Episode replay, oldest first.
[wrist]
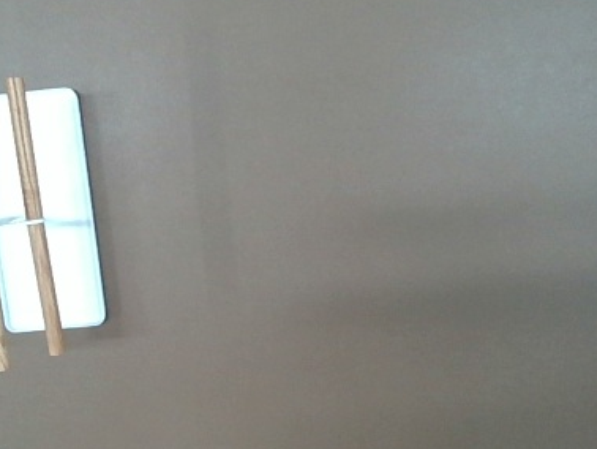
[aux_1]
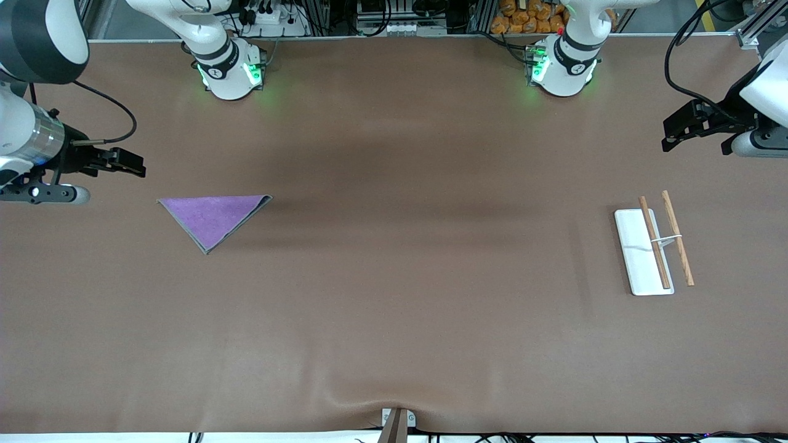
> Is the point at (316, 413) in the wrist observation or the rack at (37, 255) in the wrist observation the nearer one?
the rack at (37, 255) in the wrist observation
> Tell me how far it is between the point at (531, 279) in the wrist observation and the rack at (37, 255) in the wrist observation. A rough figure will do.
489mm
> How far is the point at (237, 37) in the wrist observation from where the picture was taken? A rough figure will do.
603mm
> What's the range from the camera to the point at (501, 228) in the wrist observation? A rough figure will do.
649mm
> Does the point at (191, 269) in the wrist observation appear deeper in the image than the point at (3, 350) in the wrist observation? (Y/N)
Y
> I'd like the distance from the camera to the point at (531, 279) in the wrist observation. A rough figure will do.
658mm
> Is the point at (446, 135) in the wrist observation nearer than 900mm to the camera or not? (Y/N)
Y
